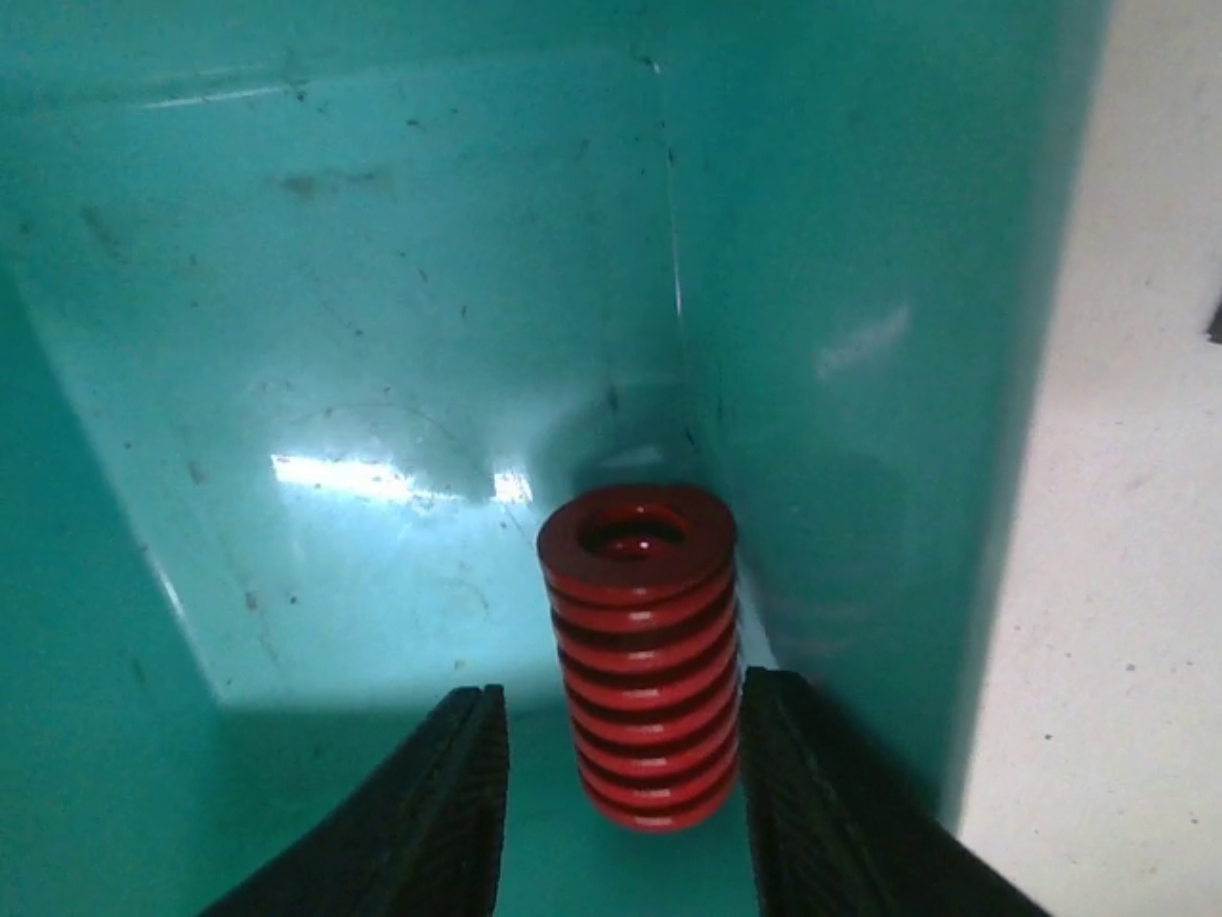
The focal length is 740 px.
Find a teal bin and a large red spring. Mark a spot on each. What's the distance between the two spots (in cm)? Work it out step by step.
Teal bin: at (375, 277), depth ≈ 10.5 cm
Large red spring: at (663, 707), depth ≈ 10.8 cm
Offset in the image plane ≈ 7.4 cm
Depth offset = 10.8 - 10.5 = 0.3 cm
Total distance = √(offset in the image plane² + depth offset²) = √(7.4² + 0.3²) = 7.4 cm
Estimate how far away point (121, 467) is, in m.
0.108
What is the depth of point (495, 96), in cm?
9.7
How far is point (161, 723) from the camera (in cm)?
11.5
